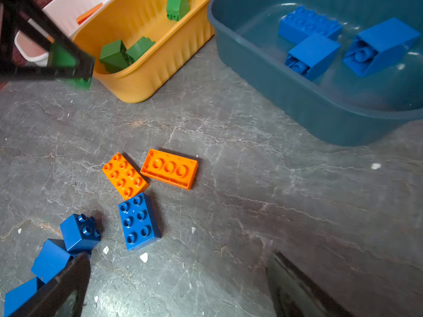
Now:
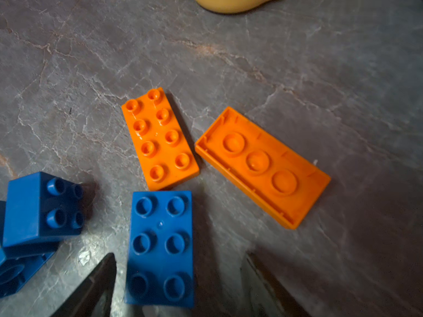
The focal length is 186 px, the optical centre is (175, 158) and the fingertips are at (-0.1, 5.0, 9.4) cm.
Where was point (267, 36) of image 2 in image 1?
[163, 105]
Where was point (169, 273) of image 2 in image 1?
[140, 227]
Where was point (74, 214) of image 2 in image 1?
[94, 229]
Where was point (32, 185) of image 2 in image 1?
[71, 221]
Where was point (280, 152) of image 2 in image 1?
[177, 159]
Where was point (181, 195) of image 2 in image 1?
[138, 195]
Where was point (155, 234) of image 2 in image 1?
[132, 216]
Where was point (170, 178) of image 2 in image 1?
[134, 192]
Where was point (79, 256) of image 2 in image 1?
[103, 251]
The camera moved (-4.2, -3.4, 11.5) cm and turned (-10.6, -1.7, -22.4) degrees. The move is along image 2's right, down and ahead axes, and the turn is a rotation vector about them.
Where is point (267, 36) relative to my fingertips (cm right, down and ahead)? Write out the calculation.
In image 1: (163, 105)
Lens distortion: small
Corrected for the turn = (163, 105) rotated by (10.6, 1.7, 22.4) degrees = (197, 67)
Parallax in x = 197 - 267 = -70 px
Pixels from centre = 197 - 175 = 22 px
Depth = (focal length · move right - pixels from centre · move ahead) / parallax = (186 · (-4.2) - 22 · 11.5) / (-70) = (-781.2 - 253) / (-70) = -1034.2 / (-70) = 14.8 cm
Right of the camera ≈ 7.3 cm
Down from the camera ≈ -9.2 cm
From the fingertips = (right, down, depth) - fingertips = (7.3, -9.2, 14.8) - (-0.1, 5.0, 9.4) = (7.4, -14.2, 5.4) cm
Between the fingers? no
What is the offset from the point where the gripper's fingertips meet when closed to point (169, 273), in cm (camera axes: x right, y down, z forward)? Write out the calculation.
In image 1: (140, 227)
Lens distortion: small
Corrected for the turn = (140, 227) rotated by (10.6, 1.7, 22.4) degrees = (131, 174)
Parallax in y = 174 - 273 = -99 px
Pixels from centre = 174 - 158 = 16 px
Depth = (focal length · move down - pixels from centre · move ahead) / parallax = (186 · (-3.4) - 16 · 11.5) / (-99) = (-632.4 - 184) / (-99) = -816.4 / (-99) = 8.2 cm
Right of the camera ≈ -0.3 cm
Down from the camera ≈ 4.8 cm
From the fingertips = (right, down, depth) - fingertips = (-0.3, 4.8, 8.2) - (-0.1, 5.0, 9.4) = (-0.2, -0.2, -1.2) cm
Between the fingers? yes
